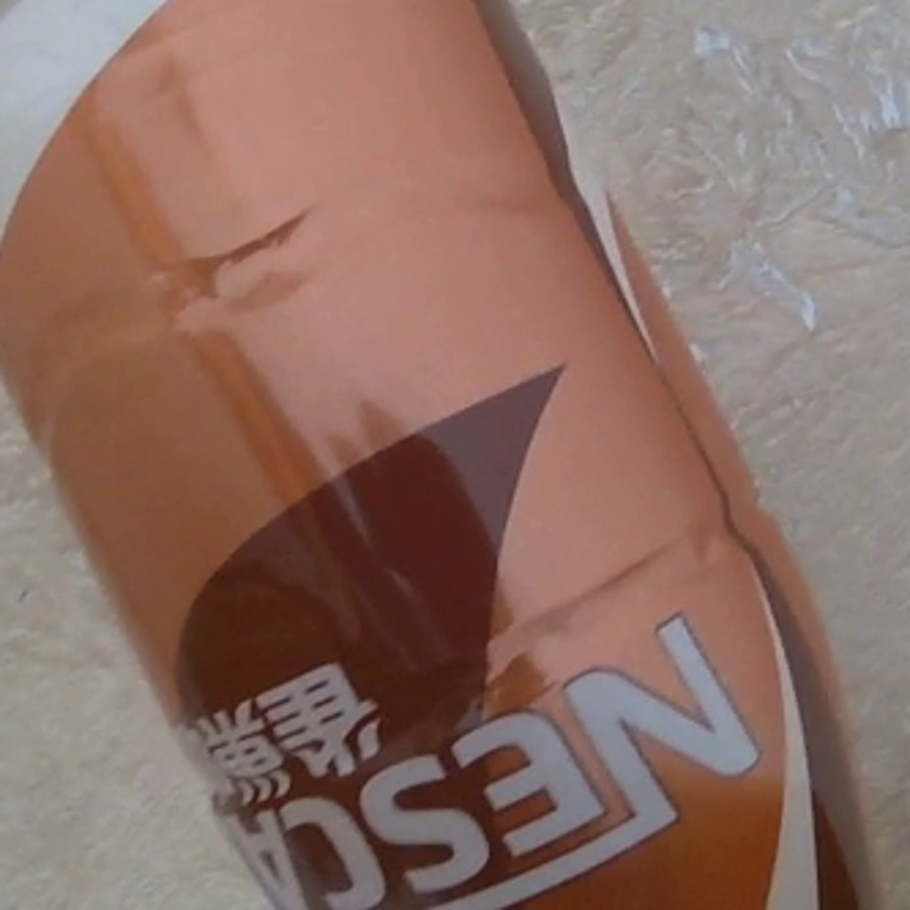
In the picture from the camera on the wrist, what's the up/down difference between the bottle seen at (x=460, y=594) and the gripper's direction line?
Answer: Estimate: 0.031 m up.
Give me the depth of the bottle seen at (x=460, y=594).
Answer: 0.075 m from the camera.
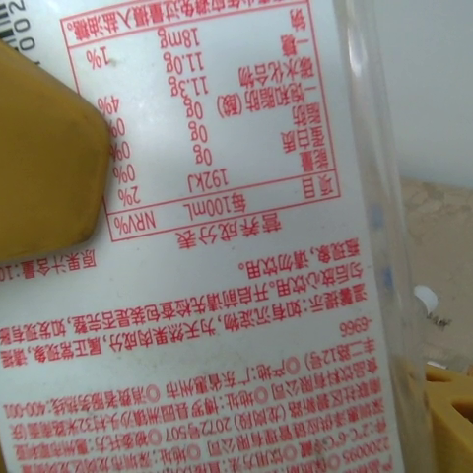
Give me the depth of the white cap seen at (x=424, y=293).
Answer: 0.406 m from the camera.
